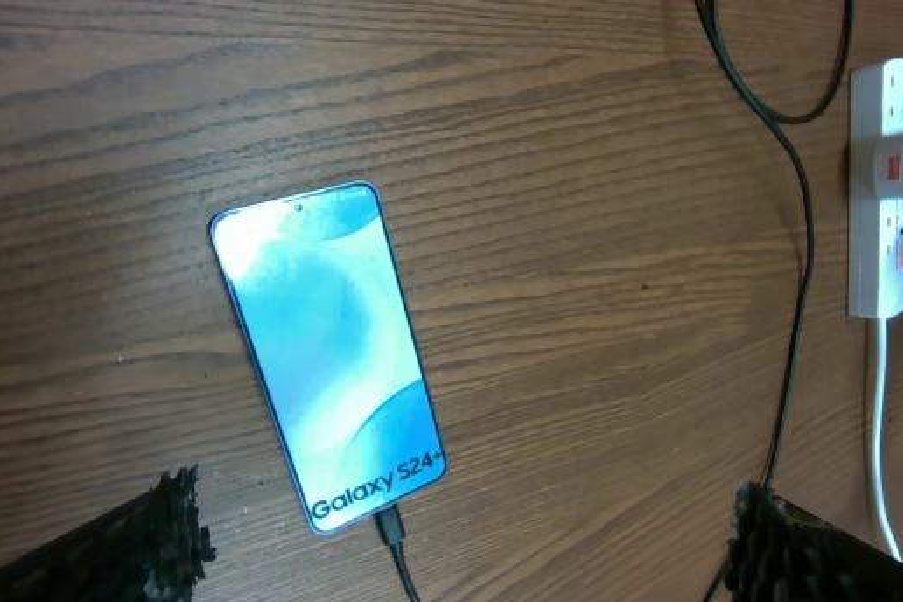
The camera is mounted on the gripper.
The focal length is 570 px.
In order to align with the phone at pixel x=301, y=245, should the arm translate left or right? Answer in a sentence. For the phone, it's left.
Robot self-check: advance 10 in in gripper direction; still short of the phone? Nope.
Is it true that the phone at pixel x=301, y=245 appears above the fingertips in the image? Yep.
